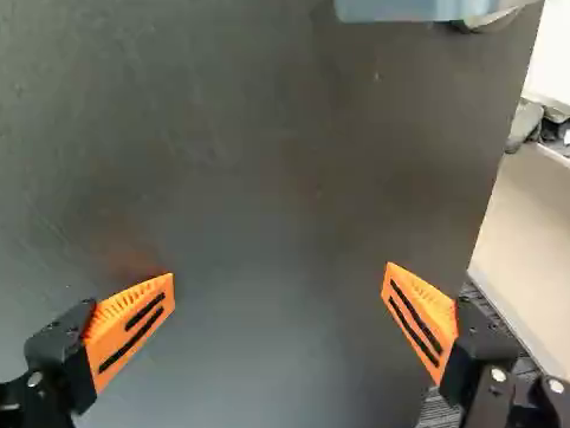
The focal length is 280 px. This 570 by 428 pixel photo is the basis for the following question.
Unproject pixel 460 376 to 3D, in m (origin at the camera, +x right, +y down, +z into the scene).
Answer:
(0.070, 0.065, 0.115)

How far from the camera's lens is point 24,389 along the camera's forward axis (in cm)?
9.4

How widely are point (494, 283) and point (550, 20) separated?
79.2 centimetres

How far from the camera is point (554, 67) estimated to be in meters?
0.551

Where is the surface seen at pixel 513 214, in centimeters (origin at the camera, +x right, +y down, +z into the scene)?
(70.1, 0.0, 89.0)

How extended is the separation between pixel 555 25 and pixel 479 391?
73.6cm

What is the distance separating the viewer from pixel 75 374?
10.0 centimetres

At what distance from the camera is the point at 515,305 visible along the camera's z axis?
93.0cm

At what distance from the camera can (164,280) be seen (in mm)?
176

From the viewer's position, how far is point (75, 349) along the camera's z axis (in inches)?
4.02

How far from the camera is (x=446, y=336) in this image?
0.403 feet

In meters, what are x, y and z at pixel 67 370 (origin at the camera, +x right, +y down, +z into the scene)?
(-0.079, 0.057, 0.098)

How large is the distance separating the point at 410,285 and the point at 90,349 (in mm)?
153

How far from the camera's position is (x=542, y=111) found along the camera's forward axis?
54.3 centimetres

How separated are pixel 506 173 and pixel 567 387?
1003 millimetres

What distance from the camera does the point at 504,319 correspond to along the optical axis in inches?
35.64
